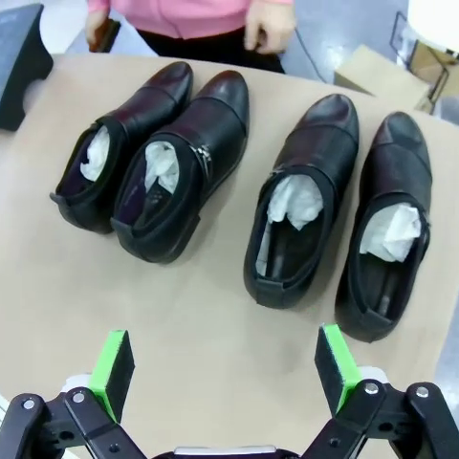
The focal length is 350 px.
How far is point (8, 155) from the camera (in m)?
0.53
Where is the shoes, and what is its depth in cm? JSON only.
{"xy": [185, 163], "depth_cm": 34.4}
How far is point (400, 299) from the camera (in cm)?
27.2
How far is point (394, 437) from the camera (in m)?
0.08
